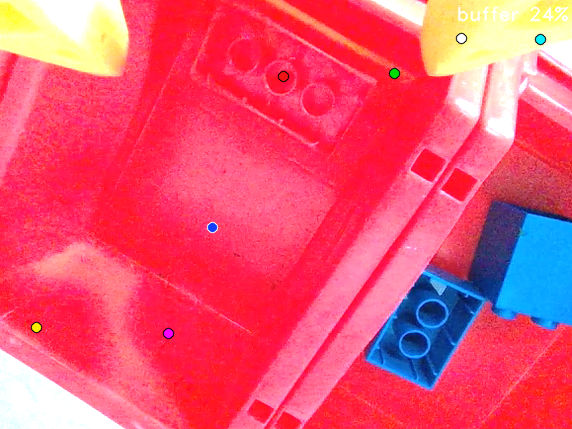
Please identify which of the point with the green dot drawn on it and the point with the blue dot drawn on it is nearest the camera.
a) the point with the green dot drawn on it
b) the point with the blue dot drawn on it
a) the point with the green dot drawn on it
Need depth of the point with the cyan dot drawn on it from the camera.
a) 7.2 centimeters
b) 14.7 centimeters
a) 7.2 centimeters
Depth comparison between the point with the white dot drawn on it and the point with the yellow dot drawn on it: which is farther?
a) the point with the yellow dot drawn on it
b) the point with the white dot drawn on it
a) the point with the yellow dot drawn on it
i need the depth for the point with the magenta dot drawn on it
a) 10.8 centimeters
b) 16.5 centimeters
b) 16.5 centimeters
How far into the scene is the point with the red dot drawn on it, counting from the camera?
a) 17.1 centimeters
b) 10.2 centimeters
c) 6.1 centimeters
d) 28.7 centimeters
a) 17.1 centimeters
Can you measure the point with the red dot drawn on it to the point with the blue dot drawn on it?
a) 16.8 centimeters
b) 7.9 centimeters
b) 7.9 centimeters
